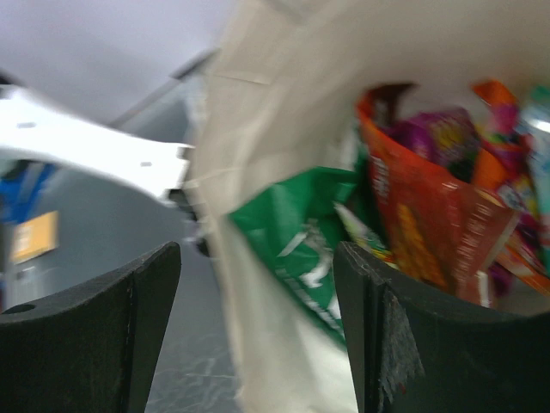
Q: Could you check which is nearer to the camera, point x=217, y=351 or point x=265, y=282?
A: point x=265, y=282
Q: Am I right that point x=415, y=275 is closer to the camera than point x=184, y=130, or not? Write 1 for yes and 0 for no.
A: 1
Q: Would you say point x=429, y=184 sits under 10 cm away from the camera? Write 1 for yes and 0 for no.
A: 0
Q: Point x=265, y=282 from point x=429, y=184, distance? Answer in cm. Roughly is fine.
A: 12
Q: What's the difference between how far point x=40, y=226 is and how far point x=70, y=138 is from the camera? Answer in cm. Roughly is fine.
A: 33
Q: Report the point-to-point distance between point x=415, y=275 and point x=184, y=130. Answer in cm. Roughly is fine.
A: 46
